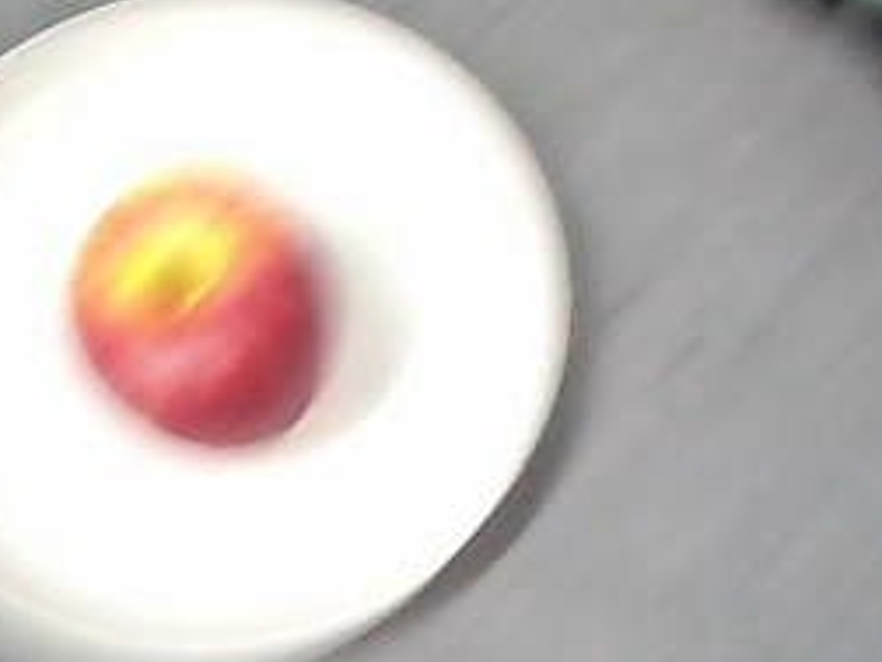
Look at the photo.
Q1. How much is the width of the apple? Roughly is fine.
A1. Roughly 6cm

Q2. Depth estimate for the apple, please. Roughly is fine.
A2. Roughly 40cm

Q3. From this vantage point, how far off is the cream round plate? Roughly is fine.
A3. Roughly 44cm

